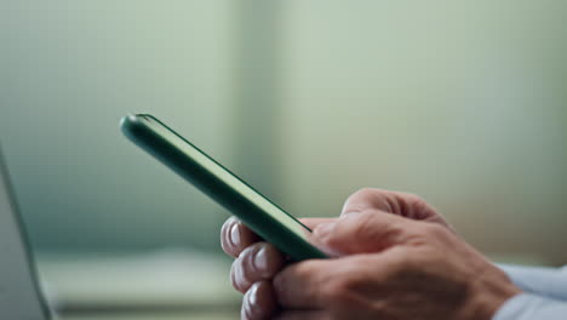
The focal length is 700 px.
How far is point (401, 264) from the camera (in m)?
0.403
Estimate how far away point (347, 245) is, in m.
0.433
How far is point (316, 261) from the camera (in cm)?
41.6
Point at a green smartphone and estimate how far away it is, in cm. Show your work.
Position in the image: (222, 184)
Edges: (125, 116), (324, 257)
Apparent span = √((324 - 125)² + (257 - 116)²) = 244 px
Real span ≈ 13.2 cm
Distance from the camera = focal length · real span / apparent span = 700 · 13.2 / 244 = 37.9 cm
